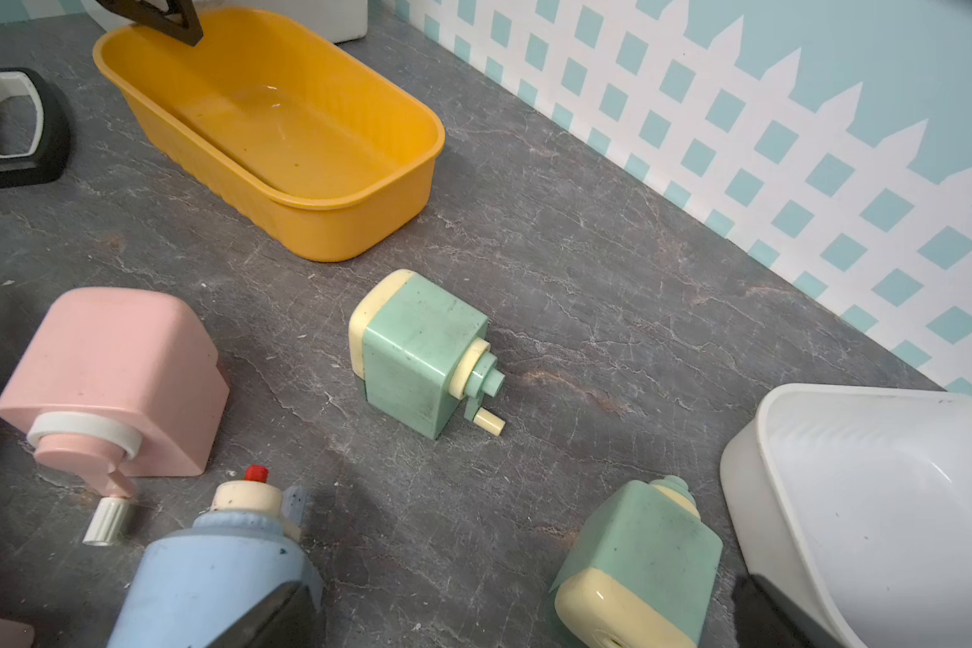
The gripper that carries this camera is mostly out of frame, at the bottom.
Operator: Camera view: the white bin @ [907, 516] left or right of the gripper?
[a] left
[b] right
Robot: [b] right
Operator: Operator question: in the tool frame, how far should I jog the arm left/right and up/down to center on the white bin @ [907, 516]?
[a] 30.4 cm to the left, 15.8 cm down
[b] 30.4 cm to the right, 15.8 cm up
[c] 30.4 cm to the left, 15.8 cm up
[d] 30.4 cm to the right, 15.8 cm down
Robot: [d] 30.4 cm to the right, 15.8 cm down
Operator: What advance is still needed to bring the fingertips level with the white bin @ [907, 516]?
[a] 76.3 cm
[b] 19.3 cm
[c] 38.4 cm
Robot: [b] 19.3 cm
